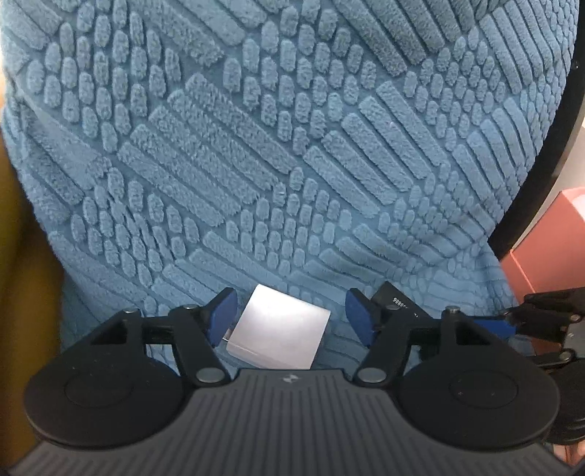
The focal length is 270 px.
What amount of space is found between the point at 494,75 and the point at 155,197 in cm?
20.6

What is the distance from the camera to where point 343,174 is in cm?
15.4

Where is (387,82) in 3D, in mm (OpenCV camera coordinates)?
(46, -75, 121)

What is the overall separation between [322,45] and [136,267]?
0.146 metres

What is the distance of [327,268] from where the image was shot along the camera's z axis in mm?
194

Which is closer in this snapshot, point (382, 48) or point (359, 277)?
point (382, 48)

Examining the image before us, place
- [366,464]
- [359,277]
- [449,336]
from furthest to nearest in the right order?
[359,277] → [449,336] → [366,464]

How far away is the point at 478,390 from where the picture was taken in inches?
1.87

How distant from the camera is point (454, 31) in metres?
0.098

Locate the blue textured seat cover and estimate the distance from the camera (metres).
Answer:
(293, 147), 0.135 metres

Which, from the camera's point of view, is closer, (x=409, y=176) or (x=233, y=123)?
(x=233, y=123)

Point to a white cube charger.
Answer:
(280, 331)

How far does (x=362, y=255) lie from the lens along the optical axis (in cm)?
19.2

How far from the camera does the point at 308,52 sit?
0.102 meters

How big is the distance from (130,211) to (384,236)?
0.158m

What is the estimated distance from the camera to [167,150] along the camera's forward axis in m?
0.111

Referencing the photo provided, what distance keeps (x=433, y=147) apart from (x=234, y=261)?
0.142m

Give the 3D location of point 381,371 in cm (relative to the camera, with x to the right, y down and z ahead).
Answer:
(2.1, 3.5, 6.2)

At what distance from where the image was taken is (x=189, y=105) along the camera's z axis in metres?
0.103
